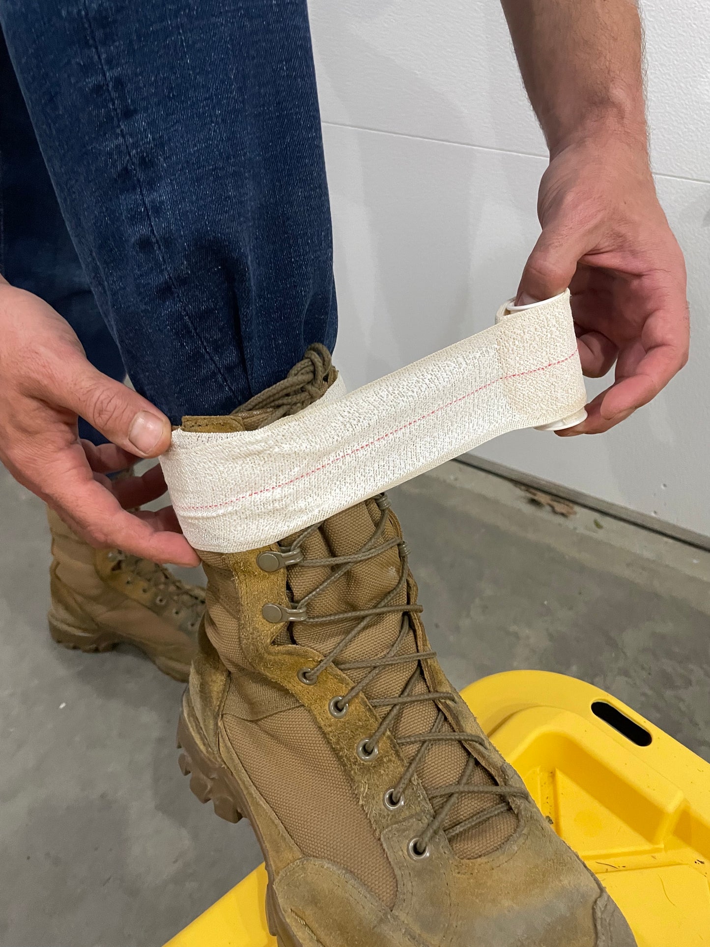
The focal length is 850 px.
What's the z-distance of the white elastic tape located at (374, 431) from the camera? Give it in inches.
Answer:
It's roughly 18.9 in from the lens.
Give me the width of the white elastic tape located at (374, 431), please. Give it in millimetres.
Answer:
66 mm
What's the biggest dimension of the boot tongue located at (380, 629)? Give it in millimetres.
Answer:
About 326 mm, I think.
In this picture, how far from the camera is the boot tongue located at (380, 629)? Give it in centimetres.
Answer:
56.2 cm.
